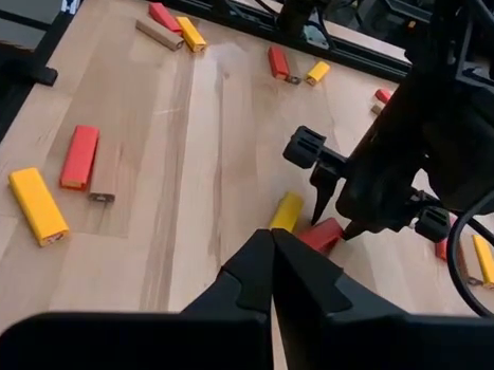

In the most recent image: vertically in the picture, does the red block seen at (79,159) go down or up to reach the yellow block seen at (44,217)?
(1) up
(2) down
(2)
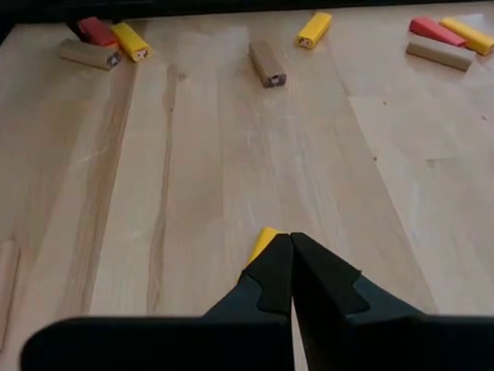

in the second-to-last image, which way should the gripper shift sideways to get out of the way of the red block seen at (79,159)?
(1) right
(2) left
(1)
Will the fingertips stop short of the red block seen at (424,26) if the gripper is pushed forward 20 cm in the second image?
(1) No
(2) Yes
(2)
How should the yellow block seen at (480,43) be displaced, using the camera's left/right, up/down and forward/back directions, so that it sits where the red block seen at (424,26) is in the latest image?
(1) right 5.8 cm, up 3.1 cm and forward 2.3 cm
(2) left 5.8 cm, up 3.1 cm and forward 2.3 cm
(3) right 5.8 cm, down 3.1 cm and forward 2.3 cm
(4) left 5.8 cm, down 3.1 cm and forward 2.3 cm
(2)
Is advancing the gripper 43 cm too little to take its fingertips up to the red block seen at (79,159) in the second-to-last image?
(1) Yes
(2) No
(2)
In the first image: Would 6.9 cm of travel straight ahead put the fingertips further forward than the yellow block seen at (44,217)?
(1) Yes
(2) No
(2)
